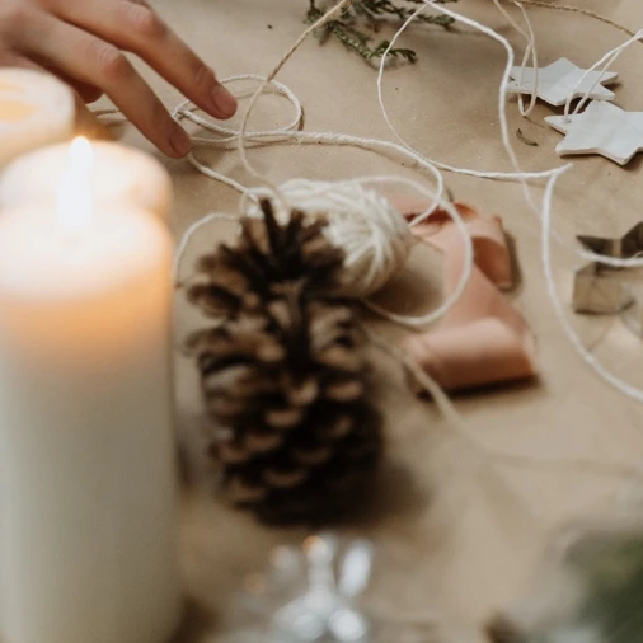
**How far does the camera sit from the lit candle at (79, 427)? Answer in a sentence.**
In this image, the depth of the lit candle at (79, 427) is roughly 0.624 meters.

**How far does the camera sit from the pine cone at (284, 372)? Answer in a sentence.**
In this image, the depth of the pine cone at (284, 372) is roughly 0.693 meters.

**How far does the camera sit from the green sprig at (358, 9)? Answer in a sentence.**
In this image, the depth of the green sprig at (358, 9) is roughly 1.051 meters.

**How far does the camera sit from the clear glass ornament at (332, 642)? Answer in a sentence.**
In this image, the depth of the clear glass ornament at (332, 642) is roughly 0.642 meters.

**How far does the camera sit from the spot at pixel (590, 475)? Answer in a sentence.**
In this image, the depth of the spot at pixel (590, 475) is roughly 0.726 meters.

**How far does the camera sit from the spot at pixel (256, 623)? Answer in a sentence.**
In this image, the depth of the spot at pixel (256, 623) is roughly 0.651 meters.

